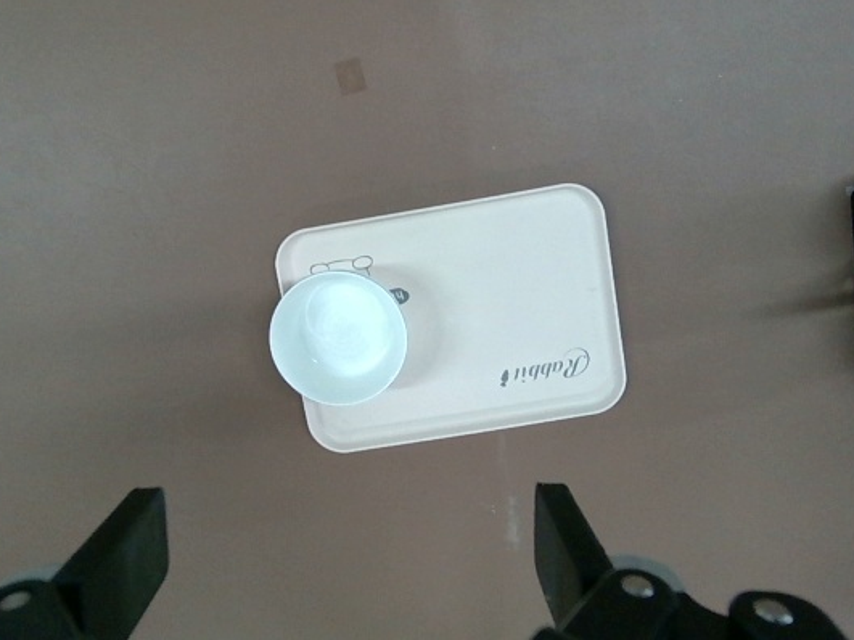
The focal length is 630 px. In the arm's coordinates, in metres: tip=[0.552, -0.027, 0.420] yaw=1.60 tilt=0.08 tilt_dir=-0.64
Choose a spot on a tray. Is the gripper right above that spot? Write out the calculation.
Tray: at (517, 287)
Spot straight below the gripper: (404, 259)
Offset right in the image ≈ 0.103 m
Offset up in the image ≈ -0.027 m
Image right, in the arm's axes = (cos(yaw), sin(yaw)) = (cos(1.60), sin(1.60)) = (-0.029, 1.000)
Image up, in the arm's axes = (-sin(yaw), cos(yaw)) = (-1.000, -0.029)
Move = offset right × image right + offset up × image up = 0.103 × (-0.029, 1.000) + (-0.027) × (-1.000, -0.029) = (0.024, 0.104) m
Goal = tip + move = (0.552, -0.027) + (0.024, 0.104) = (0.576, 0.077) m
Distance to move = √(0.024² + 0.104²) = 0.107 m
Lined up (within 0.02 m)? 0.107 ≥ 0.02, so no
